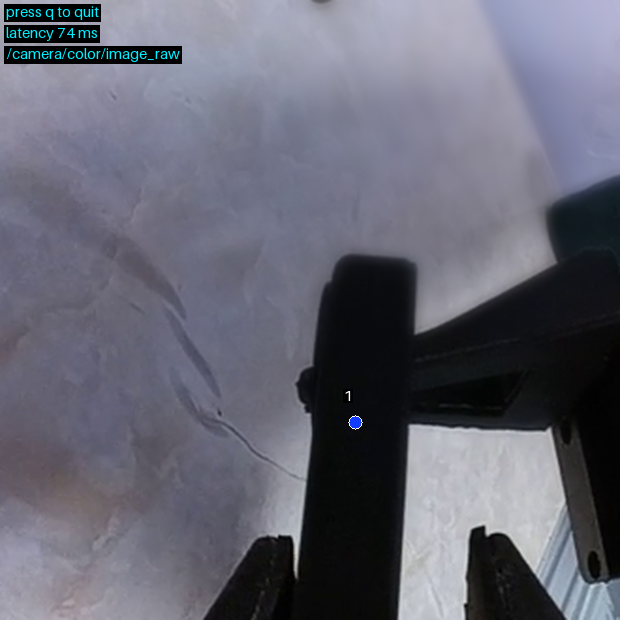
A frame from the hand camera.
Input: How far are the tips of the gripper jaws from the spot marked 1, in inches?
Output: Approx. 1.0 in
